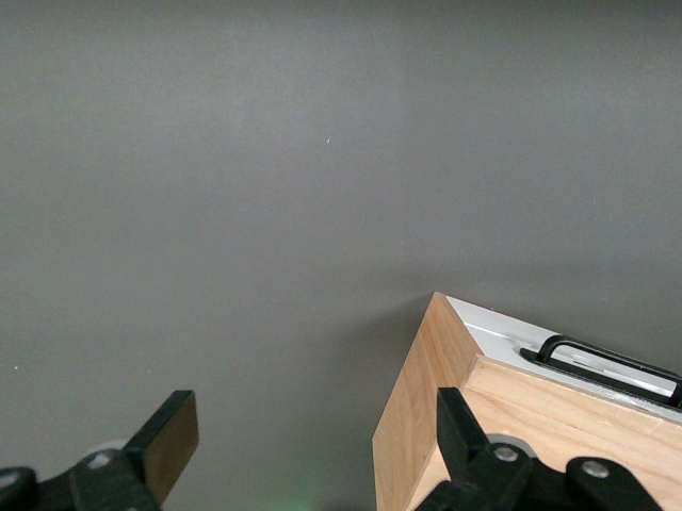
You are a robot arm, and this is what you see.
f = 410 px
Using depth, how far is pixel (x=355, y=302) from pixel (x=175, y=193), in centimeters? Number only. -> 29.0
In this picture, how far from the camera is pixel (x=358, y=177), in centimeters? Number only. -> 55.1
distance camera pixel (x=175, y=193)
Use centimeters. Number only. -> 56.0
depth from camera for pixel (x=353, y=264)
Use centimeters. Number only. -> 57.8
